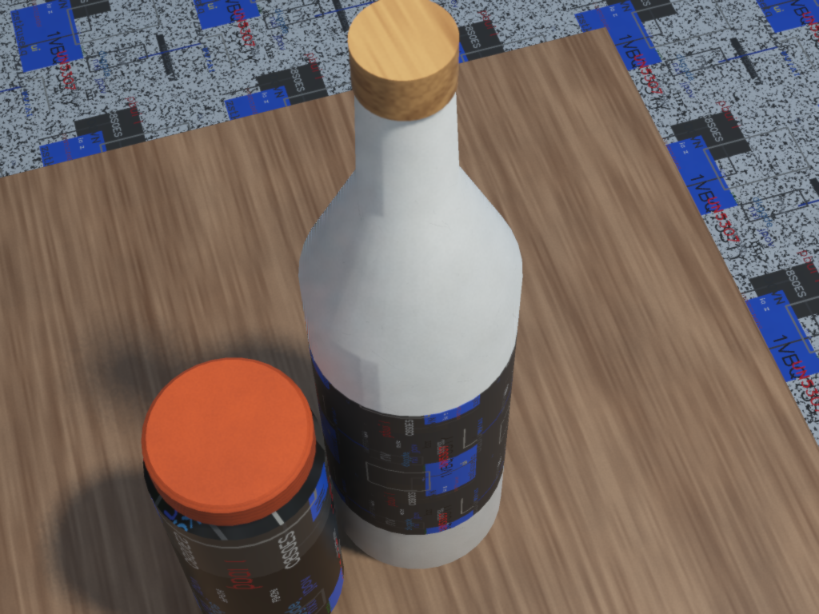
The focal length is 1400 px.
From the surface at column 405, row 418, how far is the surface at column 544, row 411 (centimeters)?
I get 17.8 cm.
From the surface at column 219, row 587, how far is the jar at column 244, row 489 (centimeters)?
I get 7.4 cm.
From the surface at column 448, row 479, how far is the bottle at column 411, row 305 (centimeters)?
I get 11.8 cm.
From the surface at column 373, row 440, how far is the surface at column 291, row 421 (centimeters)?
I get 3.6 cm.
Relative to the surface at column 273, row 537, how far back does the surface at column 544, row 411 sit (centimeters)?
Estimated 15.9 cm.
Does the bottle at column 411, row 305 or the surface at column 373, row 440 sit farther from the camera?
The surface at column 373, row 440, it's more distant.
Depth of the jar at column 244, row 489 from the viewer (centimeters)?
It's about 47.4 cm away.
